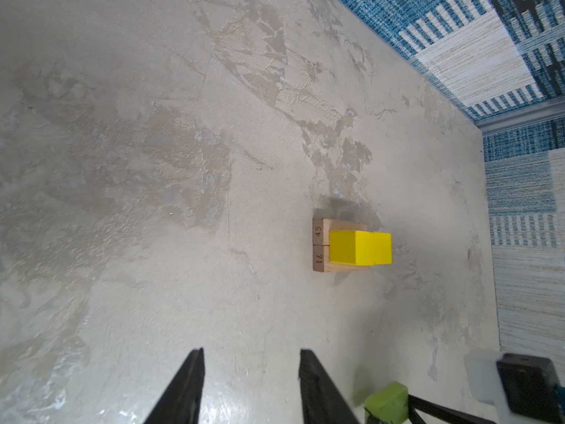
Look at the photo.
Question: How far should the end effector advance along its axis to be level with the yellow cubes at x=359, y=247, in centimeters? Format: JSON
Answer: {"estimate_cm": 12.3}

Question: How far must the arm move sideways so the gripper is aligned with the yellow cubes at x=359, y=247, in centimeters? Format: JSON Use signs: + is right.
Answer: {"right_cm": 10.1}

